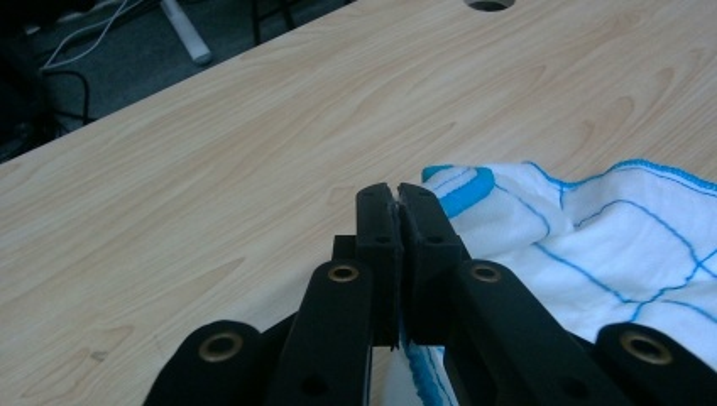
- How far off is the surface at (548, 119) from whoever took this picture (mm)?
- Seen from the camera, the surface at (548, 119) lies at a depth of 266mm.
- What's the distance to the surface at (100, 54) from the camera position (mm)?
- Along the camera's viewing axis, the surface at (100, 54) is 1465mm out.
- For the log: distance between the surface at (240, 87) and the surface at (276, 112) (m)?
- The distance of the surface at (240, 87) from the surface at (276, 112) is about 0.050m.
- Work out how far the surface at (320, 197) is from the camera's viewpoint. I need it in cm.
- Measured from the camera, the surface at (320, 197) is 24.8cm away.
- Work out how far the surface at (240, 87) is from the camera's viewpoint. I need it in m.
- Relative to the camera, the surface at (240, 87) sits at a depth of 0.319m.
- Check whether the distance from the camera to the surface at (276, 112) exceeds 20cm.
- yes
